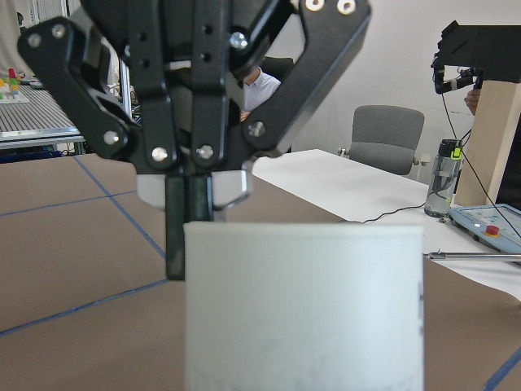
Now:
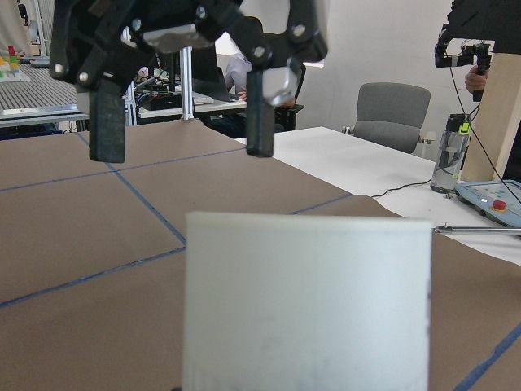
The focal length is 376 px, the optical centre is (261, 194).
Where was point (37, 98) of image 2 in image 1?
[35, 120]
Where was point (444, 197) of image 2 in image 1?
[438, 221]
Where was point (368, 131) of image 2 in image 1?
[363, 153]
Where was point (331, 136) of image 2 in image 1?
[326, 159]
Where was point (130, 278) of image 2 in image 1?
[122, 308]
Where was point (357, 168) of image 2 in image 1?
[352, 191]
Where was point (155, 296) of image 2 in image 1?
[146, 328]
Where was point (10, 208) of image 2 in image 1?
[4, 235]
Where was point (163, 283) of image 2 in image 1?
[154, 314]
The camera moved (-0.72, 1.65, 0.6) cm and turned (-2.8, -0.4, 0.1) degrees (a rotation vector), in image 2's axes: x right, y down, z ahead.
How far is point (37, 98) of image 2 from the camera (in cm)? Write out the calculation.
Match in image 1: (35, 120)
Lens distortion: small
Corrected for the turn = (35, 120) rotated by (2.8, 0.4, -0.1) degrees = (36, 101)
Parallax in y = 101 - 98 = 3 px, too small to triangulate
Depth by eye ≈ 168.6 cm
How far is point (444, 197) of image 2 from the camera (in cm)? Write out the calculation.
Match in image 1: (438, 221)
Lens distortion: small
Corrected for the turn = (438, 221) rotated by (2.8, 0.4, -0.1) degrees = (441, 202)
Parallax in y = 202 - 197 = 5 px, too small to triangulate
Depth by eye ≈ 110.2 cm
